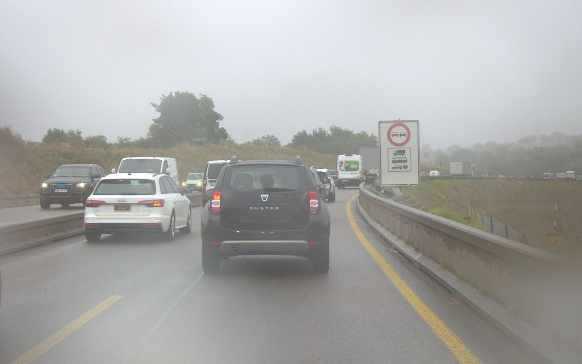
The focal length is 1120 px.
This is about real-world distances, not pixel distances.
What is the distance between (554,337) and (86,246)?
48.2 feet

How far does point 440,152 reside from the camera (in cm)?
3424

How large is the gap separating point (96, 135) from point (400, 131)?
47.1 ft

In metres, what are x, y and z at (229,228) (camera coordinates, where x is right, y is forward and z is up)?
(-0.82, 14.96, -0.61)

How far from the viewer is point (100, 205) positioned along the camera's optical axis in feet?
72.6

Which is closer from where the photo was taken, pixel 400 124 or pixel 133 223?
pixel 133 223

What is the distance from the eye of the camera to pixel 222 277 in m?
14.9

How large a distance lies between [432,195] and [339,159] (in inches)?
121

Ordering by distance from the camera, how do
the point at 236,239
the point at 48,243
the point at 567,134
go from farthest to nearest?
the point at 567,134 > the point at 48,243 > the point at 236,239

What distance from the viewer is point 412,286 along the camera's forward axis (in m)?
14.0

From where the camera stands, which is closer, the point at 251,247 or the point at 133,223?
the point at 251,247

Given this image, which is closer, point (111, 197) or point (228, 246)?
point (228, 246)

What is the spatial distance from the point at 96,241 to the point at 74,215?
655 millimetres

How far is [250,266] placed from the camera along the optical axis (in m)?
14.9

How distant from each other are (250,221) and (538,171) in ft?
67.1

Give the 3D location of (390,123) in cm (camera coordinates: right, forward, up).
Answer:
(305, 3440, 178)

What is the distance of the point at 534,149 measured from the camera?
33.7 meters

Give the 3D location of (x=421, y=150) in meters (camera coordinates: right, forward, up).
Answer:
(4.01, 34.30, 0.98)

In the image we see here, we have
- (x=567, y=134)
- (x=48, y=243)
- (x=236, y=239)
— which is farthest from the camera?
(x=567, y=134)

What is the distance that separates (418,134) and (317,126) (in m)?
3.10

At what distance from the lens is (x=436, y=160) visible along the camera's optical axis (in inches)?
1348

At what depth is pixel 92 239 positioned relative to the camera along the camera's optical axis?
72.2 ft

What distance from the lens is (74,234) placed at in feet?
71.5
